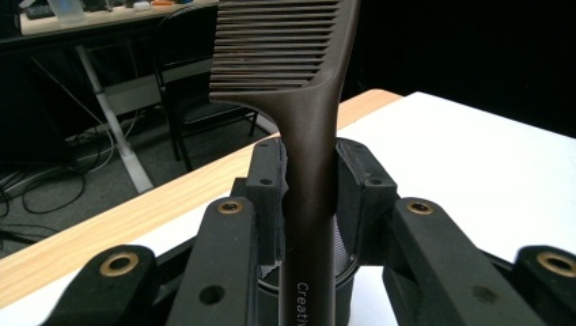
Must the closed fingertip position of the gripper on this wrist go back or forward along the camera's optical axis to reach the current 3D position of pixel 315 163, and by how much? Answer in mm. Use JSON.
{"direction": "back", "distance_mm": 21}

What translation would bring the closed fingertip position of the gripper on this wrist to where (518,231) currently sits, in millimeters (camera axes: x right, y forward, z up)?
(235, 199, -71)

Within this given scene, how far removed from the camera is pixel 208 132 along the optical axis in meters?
1.73

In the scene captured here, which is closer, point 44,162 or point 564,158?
point 564,158

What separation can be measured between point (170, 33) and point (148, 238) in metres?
0.76

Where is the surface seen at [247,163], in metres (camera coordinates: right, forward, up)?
(-0.062, 0.456, -0.001)

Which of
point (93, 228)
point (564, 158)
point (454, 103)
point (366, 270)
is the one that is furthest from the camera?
point (454, 103)

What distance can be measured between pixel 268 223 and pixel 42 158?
1707 mm

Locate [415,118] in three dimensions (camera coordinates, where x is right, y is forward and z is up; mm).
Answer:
(219, 507, 76)

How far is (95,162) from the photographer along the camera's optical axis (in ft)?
5.12

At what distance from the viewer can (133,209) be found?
389 mm

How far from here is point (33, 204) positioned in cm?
133.5

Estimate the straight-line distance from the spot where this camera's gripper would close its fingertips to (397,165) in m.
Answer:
0.33

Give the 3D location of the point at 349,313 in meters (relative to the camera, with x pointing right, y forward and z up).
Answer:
(0.050, 0.236, -0.121)

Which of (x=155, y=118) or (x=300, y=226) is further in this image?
(x=155, y=118)

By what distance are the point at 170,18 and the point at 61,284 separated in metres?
0.78

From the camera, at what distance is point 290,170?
9.1 cm

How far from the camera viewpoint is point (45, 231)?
1206 millimetres

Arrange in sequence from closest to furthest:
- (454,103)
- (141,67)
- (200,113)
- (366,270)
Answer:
(366,270)
(454,103)
(200,113)
(141,67)

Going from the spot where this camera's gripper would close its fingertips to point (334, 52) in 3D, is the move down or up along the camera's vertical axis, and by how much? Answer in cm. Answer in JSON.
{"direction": "up", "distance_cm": 3.6}

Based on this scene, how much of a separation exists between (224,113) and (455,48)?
0.88 meters

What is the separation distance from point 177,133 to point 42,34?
0.49 m

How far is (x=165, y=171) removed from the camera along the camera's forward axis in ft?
4.87

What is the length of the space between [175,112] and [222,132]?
64.2 cm

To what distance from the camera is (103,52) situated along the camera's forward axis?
149.9 centimetres

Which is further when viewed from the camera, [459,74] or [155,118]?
[155,118]

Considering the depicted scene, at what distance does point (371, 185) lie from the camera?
0.240ft
